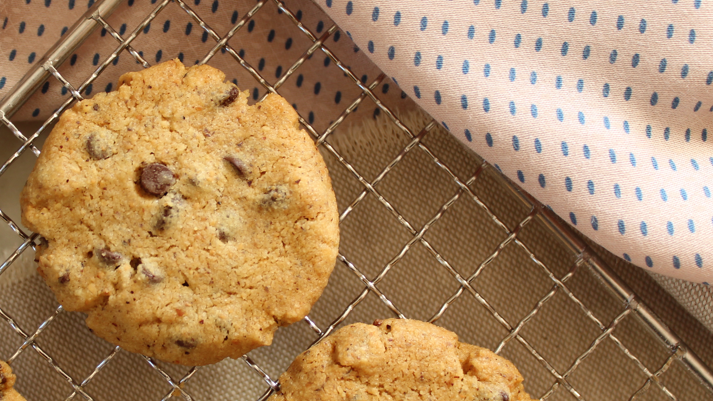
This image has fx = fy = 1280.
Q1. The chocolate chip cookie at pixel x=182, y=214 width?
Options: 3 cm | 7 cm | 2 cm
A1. 7 cm

